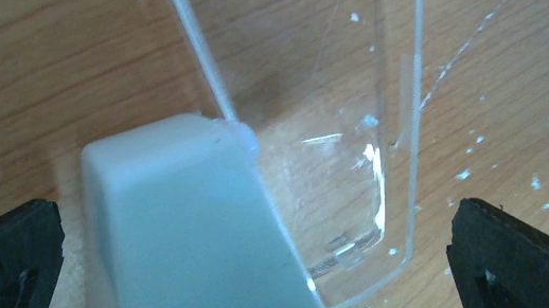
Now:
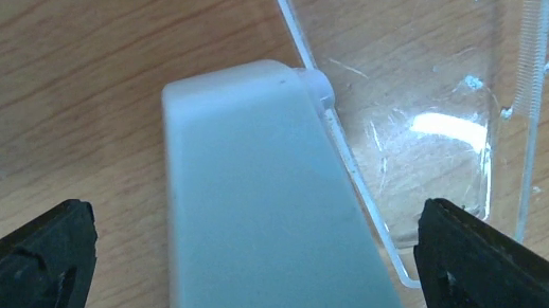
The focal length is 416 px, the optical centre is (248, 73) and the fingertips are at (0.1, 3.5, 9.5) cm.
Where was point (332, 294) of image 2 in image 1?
out of view
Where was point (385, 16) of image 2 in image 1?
[300, 65]
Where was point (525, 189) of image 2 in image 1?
[410, 209]
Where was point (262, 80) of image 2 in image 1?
[197, 140]
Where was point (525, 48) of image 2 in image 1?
[404, 93]
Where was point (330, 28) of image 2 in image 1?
[252, 77]
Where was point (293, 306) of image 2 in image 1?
out of view
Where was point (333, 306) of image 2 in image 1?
out of view
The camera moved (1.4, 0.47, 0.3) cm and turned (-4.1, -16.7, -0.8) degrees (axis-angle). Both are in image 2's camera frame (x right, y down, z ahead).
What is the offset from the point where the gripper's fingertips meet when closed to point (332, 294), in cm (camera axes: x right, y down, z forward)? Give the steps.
Match in image 1: out of view, so can't triangulate
Estimated depth ≈ 7.6 cm
Right of the camera = (x - centre x) · depth / focal length = (332 - 248) · 7.6 / 416 = 1.5 cm
Down from the camera = (y - centre y) · depth / focal length = (294 - 73) · 7.6 / 416 = 4.0 cm
From the fingertips = (right, down, depth) - fingertips = (1.5, 4.0, 7.6) - (0.1, 3.5, 9.5) = (1.4, 0.5, -1.9) cm
Between the fingers? yes
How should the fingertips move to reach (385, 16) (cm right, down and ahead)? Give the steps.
Match in image 1: (300, 65)
Lens distortion: small
With the camera's turn undone = (300, 65) rotated by (4.1, 16.7, 0.8) degrees = (433, 35)
Shift in x = 433 - 385 = 48 px
Pixels from centre = 433 - 248 = 185 px
Depth = (focal length · move right - pixels from centre · move ahead) / shift = (416 · 1.4 - 185 · 0.3) / 48 = (582.4 - 55.5) / 48 = 526.9 / 48 = 11.0 cm
Right of the camera = (x - centre x) · depth / focal length = (385 - 248) · 11.0 / 416 = 3.6 cm
Down from the camera = (y - centre y) · depth / focal length = (16 - 73) · 11.0 / 416 = -1.5 cm
From the fingertips = (right, down, depth) - fingertips = (3.6, -1.5, 11.0) - (0.1, 3.5, 9.5) = (3.5, -5.0, 1.5) cm
Between the fingers? no
